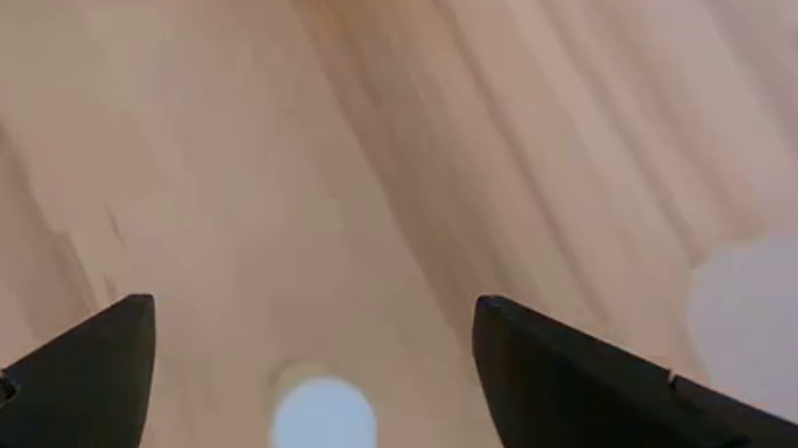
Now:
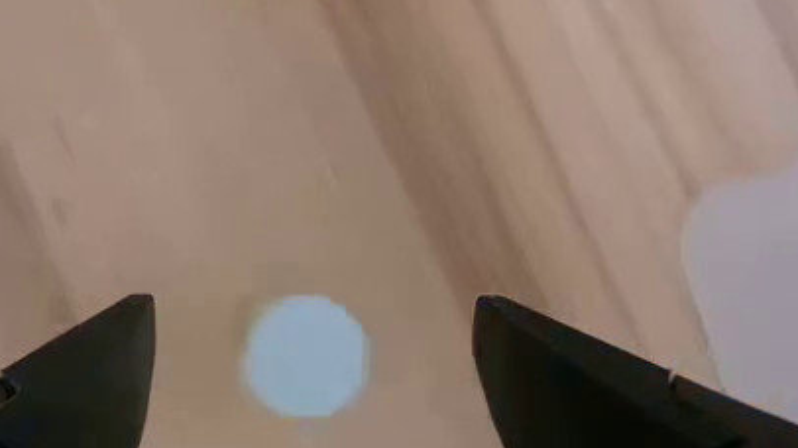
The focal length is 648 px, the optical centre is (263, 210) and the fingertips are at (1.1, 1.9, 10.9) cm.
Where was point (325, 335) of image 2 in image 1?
[341, 413]
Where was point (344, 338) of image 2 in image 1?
[356, 419]
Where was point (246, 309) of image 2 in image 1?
[274, 386]
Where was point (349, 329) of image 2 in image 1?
[362, 409]
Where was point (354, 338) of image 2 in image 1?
[364, 419]
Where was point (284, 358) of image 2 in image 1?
[305, 433]
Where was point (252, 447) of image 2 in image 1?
out of view
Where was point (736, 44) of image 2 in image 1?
[731, 115]
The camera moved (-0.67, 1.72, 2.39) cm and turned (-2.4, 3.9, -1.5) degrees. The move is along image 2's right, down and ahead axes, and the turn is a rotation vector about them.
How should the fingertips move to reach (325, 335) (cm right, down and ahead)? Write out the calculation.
Same point in image 1: (341, 413)
Lens distortion: small
With the camera's turn undone = (341, 413) rotated by (2.4, -3.9, 1.5) degrees = (291, 384)
Disparity in y = 384 - 335 = 49 px
Pixels from centre = 384 - 210 = 174 px
Depth = (focal length * move down - pixels from centre * move ahead) / disparity = (648 * 1.72 - 174 * 2.39) / 49 = (1114.56 - 415.86) / 49 = 698.7 / 49 = 14.3 cm
Right of the camera = (x - centre x) * depth / focal length = (325 - 263) * 14.3 / 648 = 1.4 cm
Down from the camera = (y - centre y) * depth / focal length = (335 - 210) * 14.3 / 648 = 2.8 cm
From the fingertips = (right, down, depth) - fingertips = (1.4, 2.8, 14.3) - (1.1, 1.9, 10.9) = (0.3, 0.9, 3.4) cm
Between the fingers? no
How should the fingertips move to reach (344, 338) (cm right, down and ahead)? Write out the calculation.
Same point in image 1: (356, 419)
Lens distortion: small
With the camera's turn undone = (356, 419) rotated by (2.4, -3.9, 1.5) degrees = (305, 390)
Disparity in y = 390 - 338 = 52 px
Pixels from centre = 390 - 210 = 180 px
Depth = (focal length * move down - pixels from centre * move ahead) / disparity = (648 * 1.72 - 180 * 2.39) / 52 = (1114.56 - 430.2) / 52 = 684.36 / 52 = 13.2 cm
Right of the camera = (x - centre x) * depth / focal length = (344 - 263) * 13.2 / 648 = 1.7 cm
Down from the camera = (y - centre y) * depth / focal length = (338 - 210) * 13.2 / 648 = 2.6 cm
From the fingertips = (right, down, depth) - fingertips = (1.7, 2.6, 13.2) - (1.1, 1.9, 10.9) = (0.6, 0.7, 2.3) cm
Between the fingers? no
